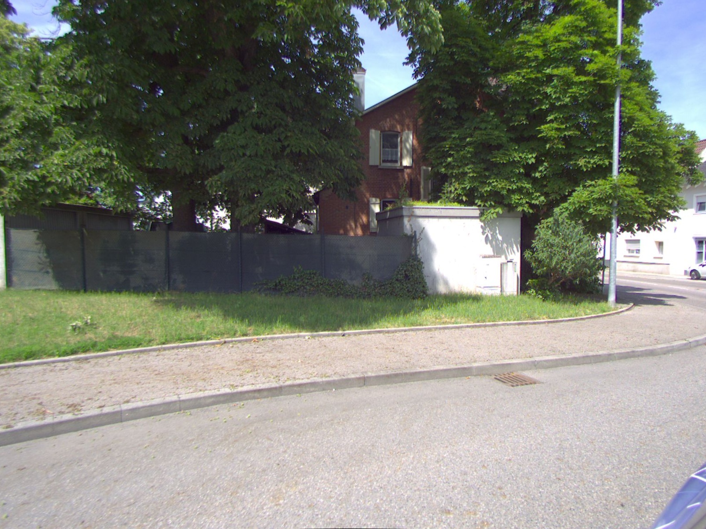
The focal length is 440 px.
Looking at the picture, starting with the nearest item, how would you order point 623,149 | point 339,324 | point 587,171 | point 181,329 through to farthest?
point 181,329, point 339,324, point 623,149, point 587,171

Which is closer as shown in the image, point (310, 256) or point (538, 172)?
point (310, 256)

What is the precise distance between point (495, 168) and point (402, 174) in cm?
808

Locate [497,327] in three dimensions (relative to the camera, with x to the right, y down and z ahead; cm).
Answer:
(254, 107, 770)

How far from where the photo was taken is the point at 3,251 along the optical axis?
10.8 metres

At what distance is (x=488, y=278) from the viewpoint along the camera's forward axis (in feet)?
40.2

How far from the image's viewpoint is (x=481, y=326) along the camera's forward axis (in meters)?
7.74

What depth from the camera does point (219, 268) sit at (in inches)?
422

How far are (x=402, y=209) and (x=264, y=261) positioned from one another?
13.2ft

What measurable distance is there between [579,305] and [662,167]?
18.3 feet

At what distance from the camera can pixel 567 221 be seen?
10625 mm

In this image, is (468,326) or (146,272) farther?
(146,272)

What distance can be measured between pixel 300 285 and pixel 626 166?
8.71 meters

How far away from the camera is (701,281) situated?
2476 centimetres

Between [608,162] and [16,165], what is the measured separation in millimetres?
14895

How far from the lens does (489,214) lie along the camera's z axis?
1216 cm

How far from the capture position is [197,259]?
10.7 m

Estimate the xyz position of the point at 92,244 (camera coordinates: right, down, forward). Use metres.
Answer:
(-6.40, -0.49, 10.77)

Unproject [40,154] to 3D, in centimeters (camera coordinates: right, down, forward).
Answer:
(-616, -210, 862)

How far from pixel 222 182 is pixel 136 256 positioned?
11.3ft

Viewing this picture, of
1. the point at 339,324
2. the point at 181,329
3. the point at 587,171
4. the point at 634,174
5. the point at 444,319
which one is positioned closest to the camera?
the point at 181,329

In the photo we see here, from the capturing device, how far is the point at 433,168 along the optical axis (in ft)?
44.1

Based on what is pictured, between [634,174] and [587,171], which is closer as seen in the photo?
[634,174]
